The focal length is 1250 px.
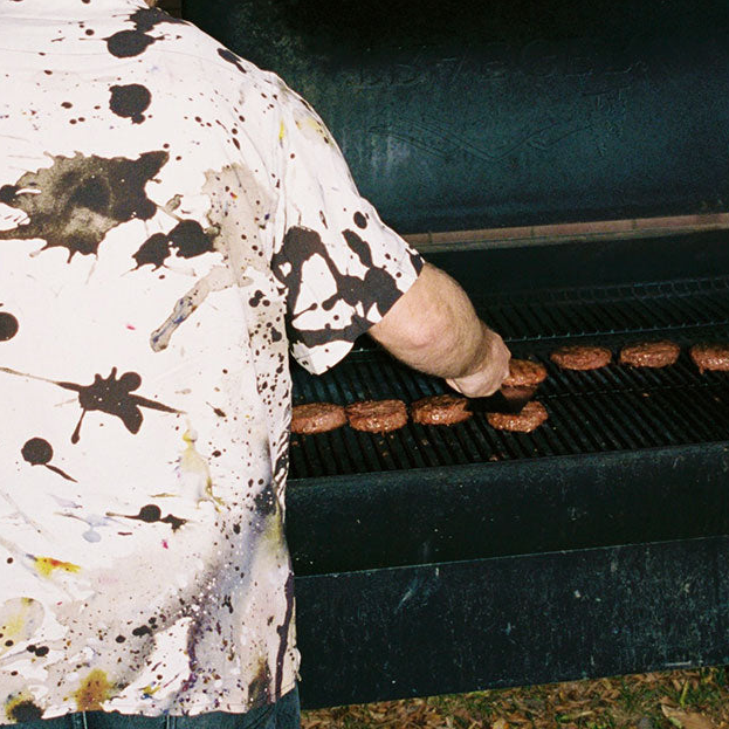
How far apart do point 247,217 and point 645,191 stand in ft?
5.54

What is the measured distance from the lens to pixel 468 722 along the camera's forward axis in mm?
3431

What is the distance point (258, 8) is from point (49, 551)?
1639mm

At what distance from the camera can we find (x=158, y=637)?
149cm

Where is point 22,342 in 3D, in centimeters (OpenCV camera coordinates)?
(-38, -2, 138)

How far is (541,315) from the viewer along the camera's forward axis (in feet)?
10.3

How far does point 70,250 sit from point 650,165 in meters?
1.90

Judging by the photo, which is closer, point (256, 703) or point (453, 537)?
point (256, 703)

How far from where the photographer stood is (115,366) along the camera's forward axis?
1.41 meters

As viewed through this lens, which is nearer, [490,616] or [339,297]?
[339,297]

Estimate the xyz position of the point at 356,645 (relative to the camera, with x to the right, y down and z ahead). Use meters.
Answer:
(-0.01, 0.49, 2.17)

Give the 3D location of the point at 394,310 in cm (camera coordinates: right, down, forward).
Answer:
(4, -7, 168)

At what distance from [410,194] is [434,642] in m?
1.16

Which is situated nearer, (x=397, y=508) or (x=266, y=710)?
(x=266, y=710)

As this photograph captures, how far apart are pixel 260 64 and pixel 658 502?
1351mm

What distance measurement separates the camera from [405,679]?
2.19m

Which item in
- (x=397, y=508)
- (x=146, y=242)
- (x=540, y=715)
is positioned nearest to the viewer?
(x=146, y=242)

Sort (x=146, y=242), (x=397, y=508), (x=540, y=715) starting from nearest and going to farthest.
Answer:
(x=146, y=242) < (x=397, y=508) < (x=540, y=715)

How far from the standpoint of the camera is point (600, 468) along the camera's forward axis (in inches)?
85.8

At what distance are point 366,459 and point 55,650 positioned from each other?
112 cm

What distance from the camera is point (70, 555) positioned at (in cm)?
144

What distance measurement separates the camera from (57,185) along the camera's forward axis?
54.5 inches

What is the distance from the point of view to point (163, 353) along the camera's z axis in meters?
1.43
